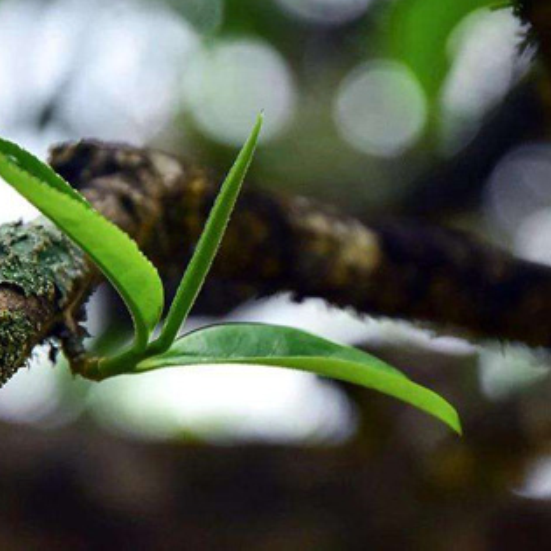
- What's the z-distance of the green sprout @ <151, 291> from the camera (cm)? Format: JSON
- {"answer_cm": 21.3}
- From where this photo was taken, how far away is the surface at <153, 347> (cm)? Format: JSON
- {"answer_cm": 21.6}
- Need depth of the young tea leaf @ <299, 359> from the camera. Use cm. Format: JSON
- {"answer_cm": 21.4}
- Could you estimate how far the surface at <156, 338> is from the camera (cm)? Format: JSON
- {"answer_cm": 21.6}
